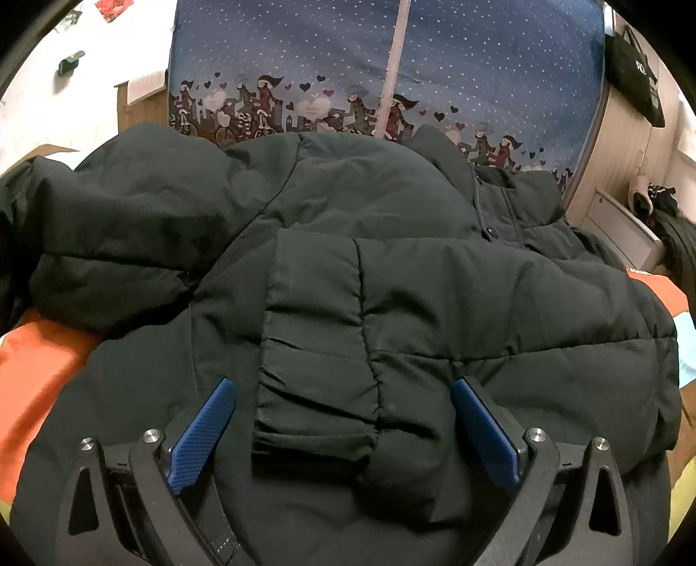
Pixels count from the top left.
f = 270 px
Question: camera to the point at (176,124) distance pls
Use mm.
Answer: 685 millimetres

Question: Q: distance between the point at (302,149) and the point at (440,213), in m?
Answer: 0.126 metres

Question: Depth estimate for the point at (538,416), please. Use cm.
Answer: 9.6 centimetres

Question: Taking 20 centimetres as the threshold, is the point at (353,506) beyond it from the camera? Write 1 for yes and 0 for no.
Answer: 0

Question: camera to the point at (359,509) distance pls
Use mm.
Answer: 82 millimetres

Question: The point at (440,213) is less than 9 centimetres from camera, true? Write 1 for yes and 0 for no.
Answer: 0

